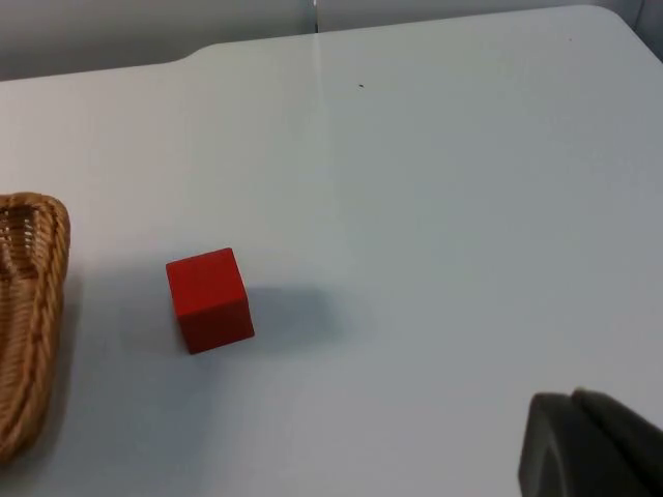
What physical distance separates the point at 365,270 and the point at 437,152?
0.540 feet

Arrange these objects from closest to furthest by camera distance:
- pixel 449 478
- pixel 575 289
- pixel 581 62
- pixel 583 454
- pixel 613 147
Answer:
pixel 583 454, pixel 449 478, pixel 575 289, pixel 613 147, pixel 581 62

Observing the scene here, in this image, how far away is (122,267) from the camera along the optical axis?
0.522 meters

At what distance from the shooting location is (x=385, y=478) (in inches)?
15.60

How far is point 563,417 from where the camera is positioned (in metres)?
0.106

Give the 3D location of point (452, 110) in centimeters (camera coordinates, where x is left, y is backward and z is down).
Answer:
(-12.4, -64.6, -16.0)

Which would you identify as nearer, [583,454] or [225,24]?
[583,454]

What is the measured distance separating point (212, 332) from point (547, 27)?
1.819 ft

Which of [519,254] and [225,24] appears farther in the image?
[225,24]

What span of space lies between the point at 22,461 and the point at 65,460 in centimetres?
2.9

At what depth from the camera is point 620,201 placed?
0.551m

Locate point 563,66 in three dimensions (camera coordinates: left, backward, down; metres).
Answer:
(-0.251, -0.689, -0.216)

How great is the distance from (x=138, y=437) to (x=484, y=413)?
0.756 ft

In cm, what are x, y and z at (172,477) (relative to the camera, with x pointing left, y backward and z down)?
(10.0, -40.3, 13.4)

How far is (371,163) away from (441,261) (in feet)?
0.449

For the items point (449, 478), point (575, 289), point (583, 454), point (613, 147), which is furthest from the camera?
point (613, 147)

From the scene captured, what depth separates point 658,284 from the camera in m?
0.489

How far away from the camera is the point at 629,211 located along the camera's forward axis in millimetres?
542

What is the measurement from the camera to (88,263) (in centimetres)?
52.6

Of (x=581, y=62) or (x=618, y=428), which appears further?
(x=581, y=62)

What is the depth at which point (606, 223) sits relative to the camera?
1.751 ft

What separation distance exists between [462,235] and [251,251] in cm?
17.8

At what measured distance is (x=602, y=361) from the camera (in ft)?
1.462
